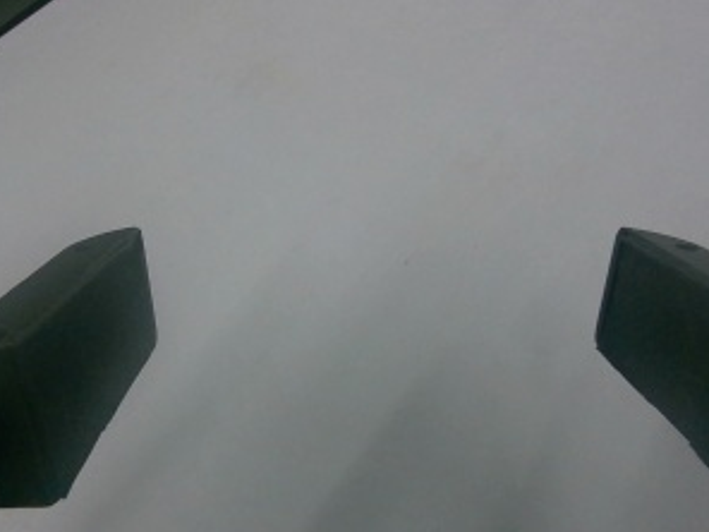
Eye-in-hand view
Guess how far the spot at (x=334, y=97) is from the lens. Use mm. -> 218 millimeters
From this vantage point, how far off is the spot at (x=401, y=202)? Use mm. -> 177 millimeters
How far into the scene is the spot at (x=647, y=384), counting from the camera? Use mm. -> 86 millimeters
is the spot at (x=346, y=406) further away than 200 millimeters from cam -> no
Distance from camera to the spot at (x=250, y=106): does it exceed 91 millimeters? -> yes
